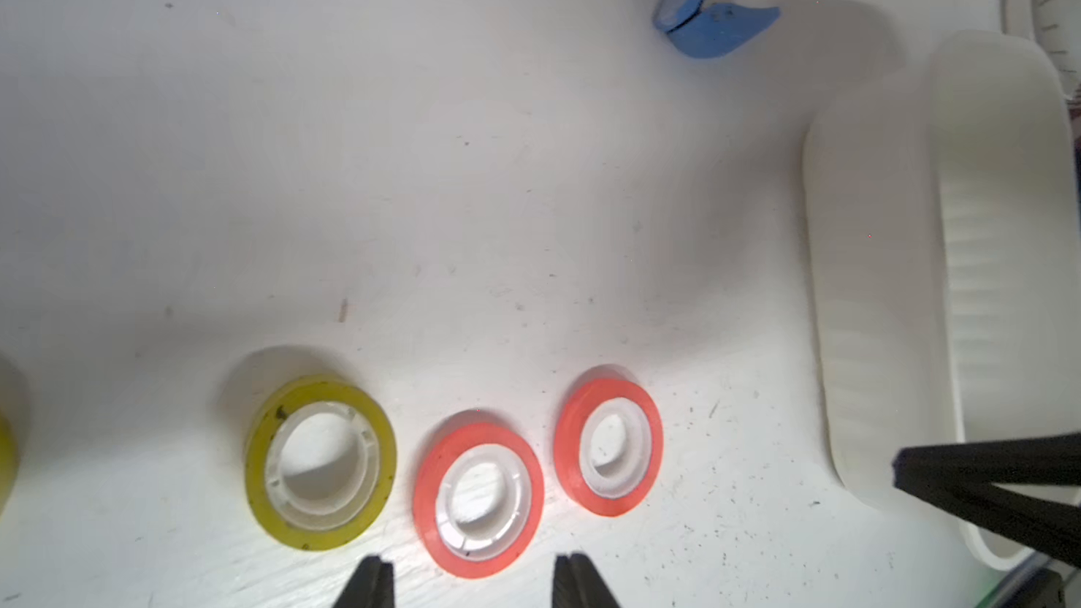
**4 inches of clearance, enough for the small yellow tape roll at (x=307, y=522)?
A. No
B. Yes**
B

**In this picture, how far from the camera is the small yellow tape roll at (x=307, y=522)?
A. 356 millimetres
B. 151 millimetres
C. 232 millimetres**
B

